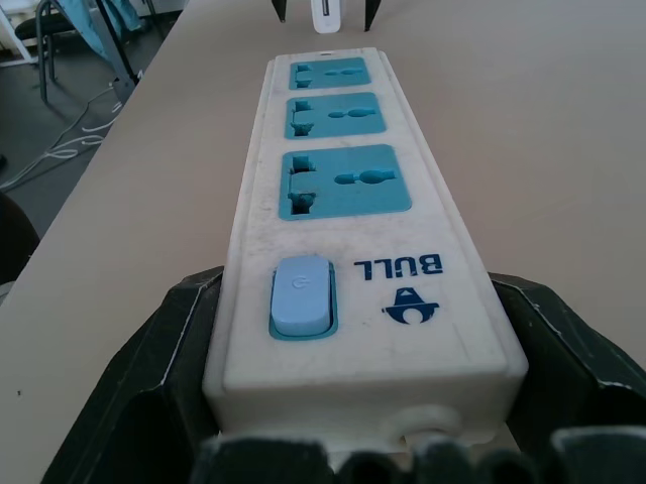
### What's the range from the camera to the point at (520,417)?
70 mm

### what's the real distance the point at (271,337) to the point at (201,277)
23 mm

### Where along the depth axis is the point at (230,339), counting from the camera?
71 mm

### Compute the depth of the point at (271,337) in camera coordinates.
71 mm

